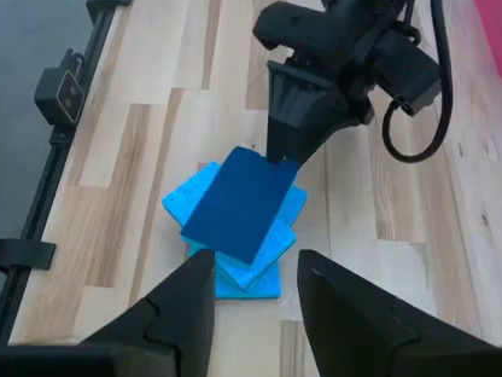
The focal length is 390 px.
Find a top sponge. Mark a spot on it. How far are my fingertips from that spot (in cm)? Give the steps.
Where the fingertips would meet: at (256, 262), depth ≈ 10.9 cm
Top sponge: at (237, 209), depth ≈ 32.9 cm
Forward = object depth − fingertip depth = 32.9 − 10.9 = 22.0 cm
Right of the fingertips ≈ 0.5 cm
Down from the fingertips ≈ -0.7 cm
Total distance = √(forward² + right² + down²) = √(22.0² + 0.5² + (-0.7)²) = 22.0 cm
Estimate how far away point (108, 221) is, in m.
0.396
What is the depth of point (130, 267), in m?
0.372
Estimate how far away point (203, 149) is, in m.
0.432
